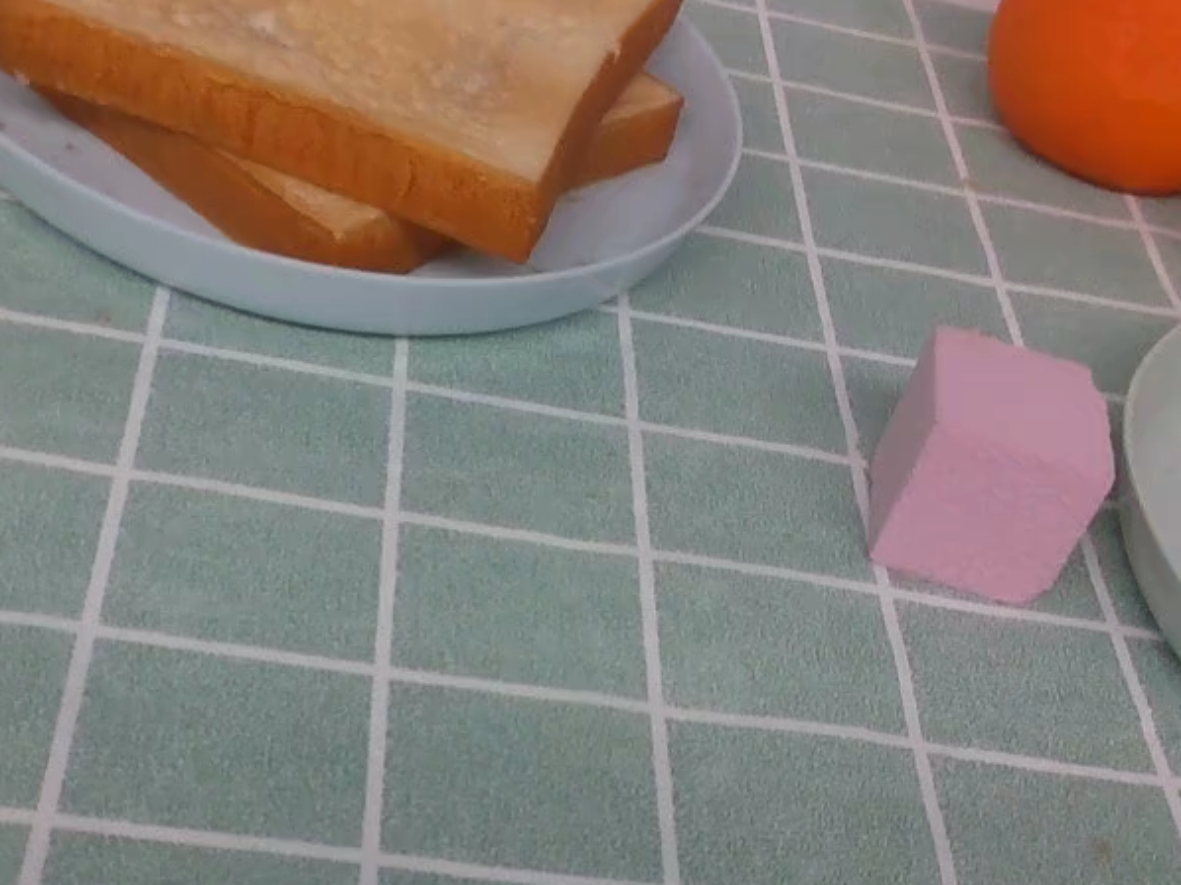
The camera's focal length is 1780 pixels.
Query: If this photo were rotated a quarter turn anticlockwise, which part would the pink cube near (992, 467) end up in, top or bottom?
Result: top
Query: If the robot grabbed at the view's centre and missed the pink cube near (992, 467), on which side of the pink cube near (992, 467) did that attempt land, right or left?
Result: left
